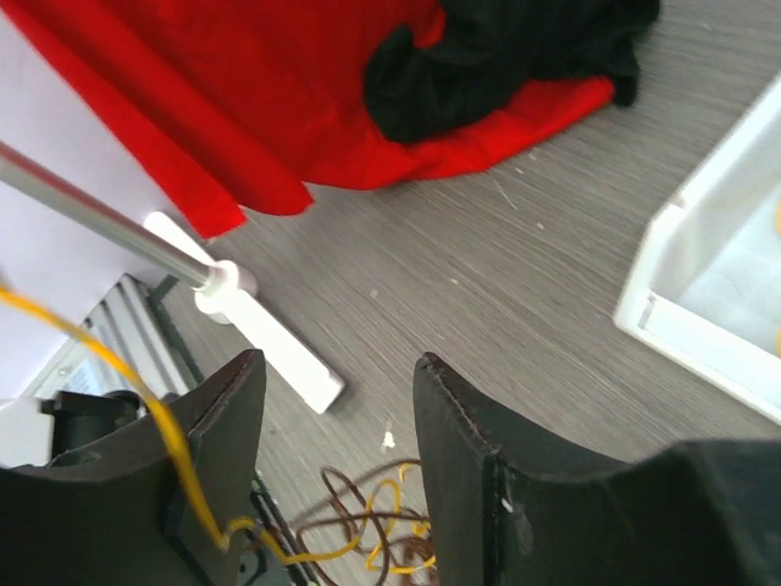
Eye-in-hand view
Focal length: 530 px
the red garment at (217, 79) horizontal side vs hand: left
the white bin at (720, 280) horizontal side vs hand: right
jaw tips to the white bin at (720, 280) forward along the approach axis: 12.1 centimeters
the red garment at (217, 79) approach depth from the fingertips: 24.0 centimeters
